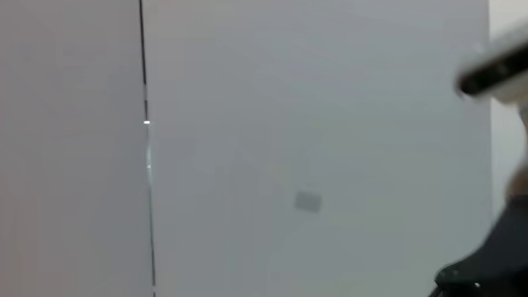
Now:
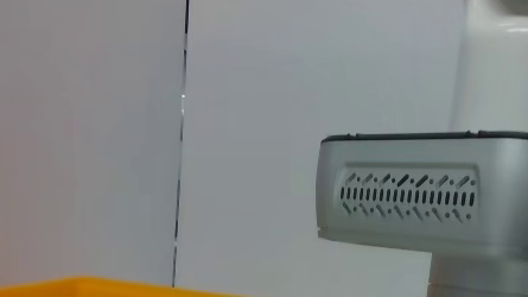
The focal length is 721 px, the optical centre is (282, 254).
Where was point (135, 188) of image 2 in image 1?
[110, 265]
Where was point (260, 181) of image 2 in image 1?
[235, 243]
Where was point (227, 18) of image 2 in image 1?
[186, 86]
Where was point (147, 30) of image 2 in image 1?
[107, 107]
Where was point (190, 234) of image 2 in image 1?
out of view
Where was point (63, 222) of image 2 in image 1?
out of view
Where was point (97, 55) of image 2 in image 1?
[60, 139]
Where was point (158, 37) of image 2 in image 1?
[119, 112]
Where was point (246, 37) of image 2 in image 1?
[206, 103]
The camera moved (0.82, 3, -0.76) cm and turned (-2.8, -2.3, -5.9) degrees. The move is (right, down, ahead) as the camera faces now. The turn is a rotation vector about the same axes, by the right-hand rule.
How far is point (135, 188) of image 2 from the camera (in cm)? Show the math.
In image 1: (110, 265)
Lens distortion: small
With the camera's turn undone = (110, 265) rotated by (2.8, 2.3, 5.9) degrees = (142, 214)
Shift in y = 214 - 188 = 26 px
Pixels from centre = 214 - 254 = -40 px
Depth = (focal length · move down - pixels from centre · move ahead) / shift = (721 · 3 - (-40) · (-0.76)) / 26 = (2163 - 30.4) / 26 = 2132.6 / 26 = 82.0 cm
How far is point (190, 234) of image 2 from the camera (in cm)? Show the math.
In image 1: out of view, so can't triangulate
Depth ≈ 90.0 cm
